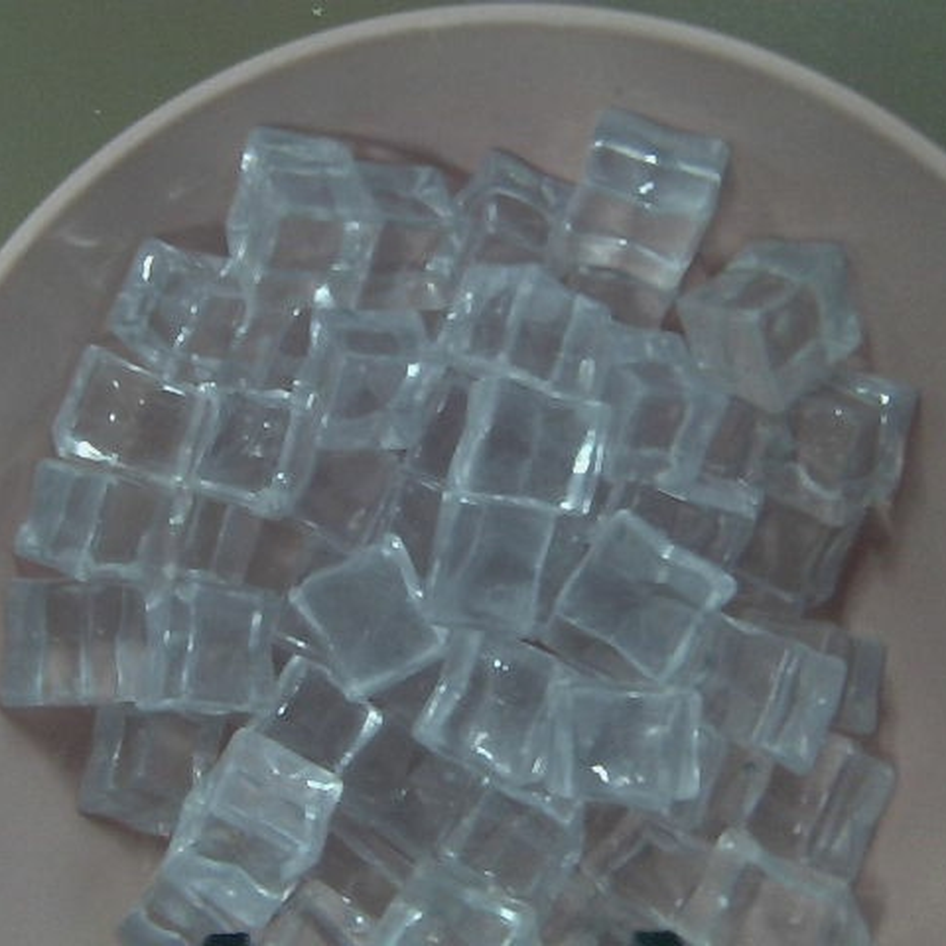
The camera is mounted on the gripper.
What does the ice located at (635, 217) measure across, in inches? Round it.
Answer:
1 in.
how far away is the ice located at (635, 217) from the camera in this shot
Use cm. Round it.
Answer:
17 cm.
